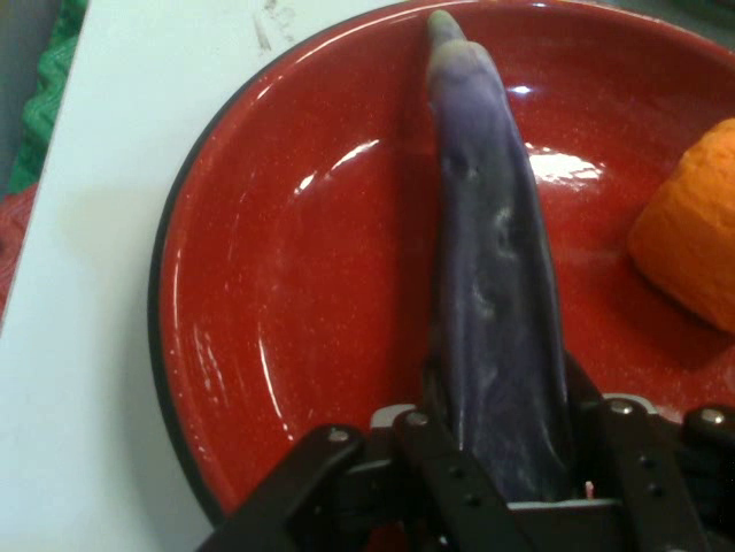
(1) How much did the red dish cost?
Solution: I can't tell the dish's cost from a photo.
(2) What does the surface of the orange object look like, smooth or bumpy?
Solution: Slightly bumpy.
(3) Estimate the real-world distance between the eggplant near (496,276) and the red plate near (277,311). Use cm.
Solution: Roughly 7.3 centimetres
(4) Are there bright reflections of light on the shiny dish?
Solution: Yes, several bright reflections.
(5) Based on this photo, what's the distance between the point at (253,323) and the point at (272,271) in cm?
Solution: Roughly 2.1 centimetres
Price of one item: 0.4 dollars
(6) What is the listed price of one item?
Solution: 0.4 dollars
